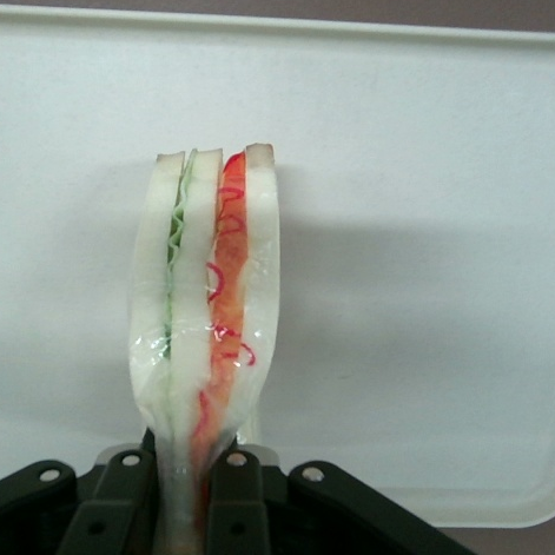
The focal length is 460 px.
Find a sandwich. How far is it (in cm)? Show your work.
Location: (205, 308)
Opposite edges: (129, 349), (273, 349)
Size in pixels = 273 − 129 = 144 px
Real size ≈ 4.4 cm
Distance = focal length × real size / size in pixels = 460 × 4.4 / 144 = 14.1 cm
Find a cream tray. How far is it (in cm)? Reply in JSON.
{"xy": [440, 285], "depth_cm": 24.0}
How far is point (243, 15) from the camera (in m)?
0.204
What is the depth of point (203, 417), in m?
0.132
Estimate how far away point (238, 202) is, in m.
0.166
